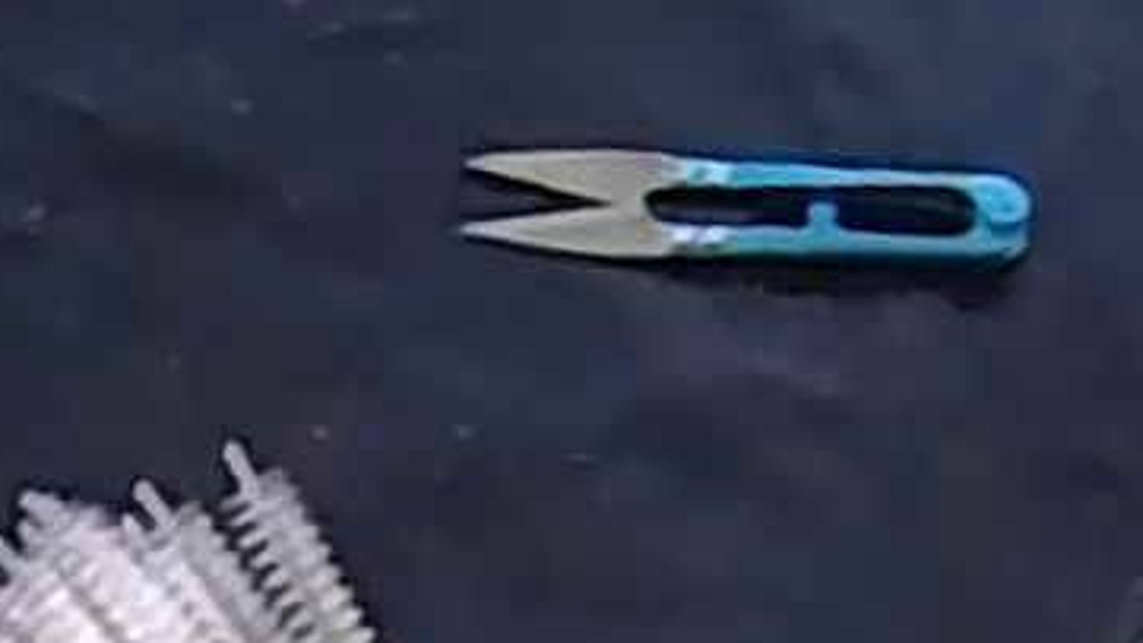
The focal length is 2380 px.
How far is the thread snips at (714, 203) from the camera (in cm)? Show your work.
Edges: (475, 218), (1029, 232)
Physical size ≈ 12.2 cm
Apparent size = sqrt((1029 - 475)^2 + (232 - 218)^2) = 554 px
Depth = focal length * physical size / apparent size = 2380 * 12.2 / 554 = 52.4 cm
